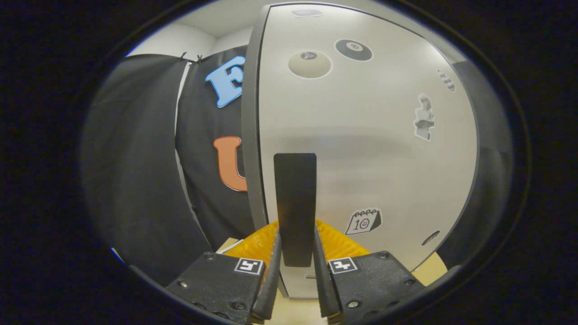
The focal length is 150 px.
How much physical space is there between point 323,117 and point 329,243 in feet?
0.408

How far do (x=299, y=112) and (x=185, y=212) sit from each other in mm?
1138

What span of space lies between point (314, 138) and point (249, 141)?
0.066m

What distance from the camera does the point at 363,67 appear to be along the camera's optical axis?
0.356ft

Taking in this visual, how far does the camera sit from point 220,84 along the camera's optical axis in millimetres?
671

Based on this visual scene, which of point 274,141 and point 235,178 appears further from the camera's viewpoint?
point 235,178

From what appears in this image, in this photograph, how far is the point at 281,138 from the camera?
14.0 cm

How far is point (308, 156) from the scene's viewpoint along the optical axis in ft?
0.338

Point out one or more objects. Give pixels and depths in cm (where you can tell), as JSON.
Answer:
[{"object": "shoe cabinet door", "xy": [361, 149], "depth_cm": 13.2}, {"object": "light tabletop", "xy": [433, 268]}]

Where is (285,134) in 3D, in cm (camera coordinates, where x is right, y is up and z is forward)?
(-0.7, 3.7, 13.9)

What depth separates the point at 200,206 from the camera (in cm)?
85.0

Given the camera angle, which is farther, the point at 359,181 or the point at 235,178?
the point at 235,178

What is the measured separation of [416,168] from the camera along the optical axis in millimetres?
126

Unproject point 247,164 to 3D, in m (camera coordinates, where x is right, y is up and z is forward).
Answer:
(-0.048, 0.005, 0.151)

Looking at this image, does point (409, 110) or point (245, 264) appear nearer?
point (245, 264)

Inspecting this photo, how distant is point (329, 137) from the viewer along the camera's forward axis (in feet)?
0.440

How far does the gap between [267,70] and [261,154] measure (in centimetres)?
10.8

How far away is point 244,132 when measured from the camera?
14.3 centimetres
